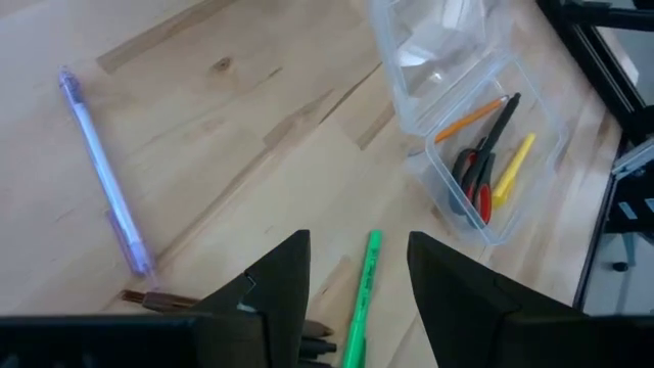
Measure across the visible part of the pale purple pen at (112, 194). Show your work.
Physical size ≈ 14.0 cm
Edges: (61, 70), (147, 277)
Size in pixels = √((147 - 61)² + (277 - 70)²) = 224 px
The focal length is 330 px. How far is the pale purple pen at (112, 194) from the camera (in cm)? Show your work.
Distance = focal length · physical size / size in pixels = 330 · 14.0 / 224 = 20.6 cm
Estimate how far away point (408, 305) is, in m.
0.29
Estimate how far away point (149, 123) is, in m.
0.22
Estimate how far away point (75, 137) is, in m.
0.20
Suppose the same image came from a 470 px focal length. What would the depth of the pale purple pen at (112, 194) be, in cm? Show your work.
Distance = focal length · physical size / size in pixels = 470 · 14.0 / 224 = 29.4 cm
